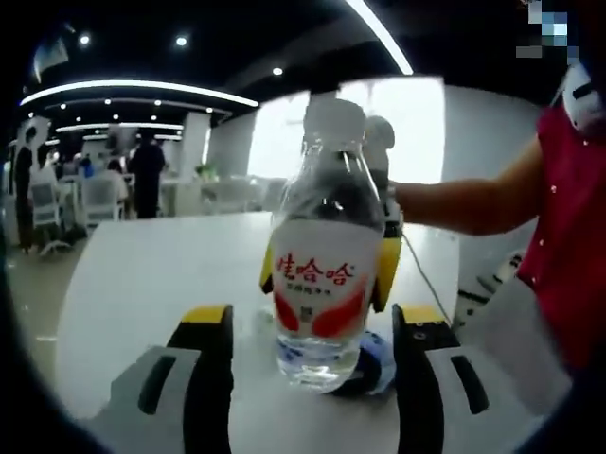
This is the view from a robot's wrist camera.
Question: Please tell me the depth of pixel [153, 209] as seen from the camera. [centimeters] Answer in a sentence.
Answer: Pixel [153, 209] sits 203.8 cm from the camera.

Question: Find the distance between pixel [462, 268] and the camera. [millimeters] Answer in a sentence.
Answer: From the viewpoint of this photo, pixel [462, 268] is 1836 mm away.

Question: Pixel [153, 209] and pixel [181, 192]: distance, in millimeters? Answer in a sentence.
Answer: The vector from pixel [153, 209] to pixel [181, 192] has a length of 601 mm.

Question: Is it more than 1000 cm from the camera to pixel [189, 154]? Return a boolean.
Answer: False

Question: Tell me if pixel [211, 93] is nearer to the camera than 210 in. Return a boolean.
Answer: True

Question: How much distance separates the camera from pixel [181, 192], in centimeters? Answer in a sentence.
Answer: The distance between the lens and pixel [181, 192] is 255.9 cm.

